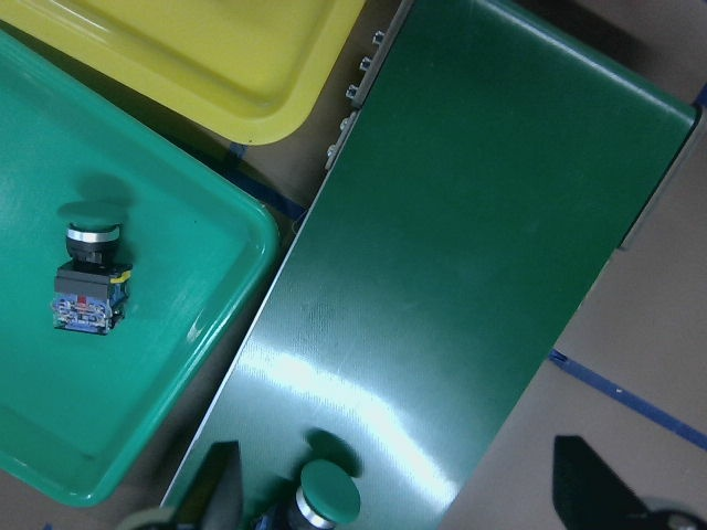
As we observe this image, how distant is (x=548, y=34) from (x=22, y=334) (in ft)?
1.22

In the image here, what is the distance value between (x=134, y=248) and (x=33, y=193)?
71 millimetres

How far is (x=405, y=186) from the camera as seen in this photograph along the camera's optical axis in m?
0.26

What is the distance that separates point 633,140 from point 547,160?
42mm

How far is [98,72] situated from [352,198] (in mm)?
183

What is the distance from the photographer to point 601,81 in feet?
0.81

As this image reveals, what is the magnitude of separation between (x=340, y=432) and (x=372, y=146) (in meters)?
0.16

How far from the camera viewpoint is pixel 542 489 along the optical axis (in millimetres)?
377

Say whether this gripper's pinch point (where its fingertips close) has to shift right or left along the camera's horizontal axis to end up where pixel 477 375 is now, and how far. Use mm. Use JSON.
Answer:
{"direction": "right", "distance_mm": 54}

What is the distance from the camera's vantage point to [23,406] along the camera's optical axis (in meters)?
0.36

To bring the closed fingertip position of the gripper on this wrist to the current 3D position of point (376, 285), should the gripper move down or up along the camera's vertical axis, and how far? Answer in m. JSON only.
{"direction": "up", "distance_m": 0.047}

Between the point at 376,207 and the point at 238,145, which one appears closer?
the point at 376,207

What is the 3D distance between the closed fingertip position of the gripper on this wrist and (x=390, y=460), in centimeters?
14.1

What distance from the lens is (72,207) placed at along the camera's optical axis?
1.002 feet

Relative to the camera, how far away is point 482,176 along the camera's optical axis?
257 mm

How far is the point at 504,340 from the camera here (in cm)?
27.4

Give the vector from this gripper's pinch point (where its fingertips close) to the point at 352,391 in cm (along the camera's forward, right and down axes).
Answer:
(12.2, -1.3, 1.2)

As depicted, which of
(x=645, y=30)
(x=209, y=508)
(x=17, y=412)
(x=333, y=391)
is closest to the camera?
(x=209, y=508)

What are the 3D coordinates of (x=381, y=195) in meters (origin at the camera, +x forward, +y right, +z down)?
(0.259, 0.013, -0.035)

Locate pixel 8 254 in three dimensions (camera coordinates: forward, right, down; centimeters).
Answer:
(33.7, -22.9, -0.7)

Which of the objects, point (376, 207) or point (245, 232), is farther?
point (245, 232)

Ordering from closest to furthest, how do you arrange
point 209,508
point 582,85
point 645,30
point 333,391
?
point 209,508 → point 582,85 → point 333,391 → point 645,30

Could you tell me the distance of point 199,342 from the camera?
32.6 centimetres

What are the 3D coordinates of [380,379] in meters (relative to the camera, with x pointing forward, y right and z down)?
(0.280, 0.013, 0.062)

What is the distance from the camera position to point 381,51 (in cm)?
24.5

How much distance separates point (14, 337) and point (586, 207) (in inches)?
14.53

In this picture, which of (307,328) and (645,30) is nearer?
(307,328)
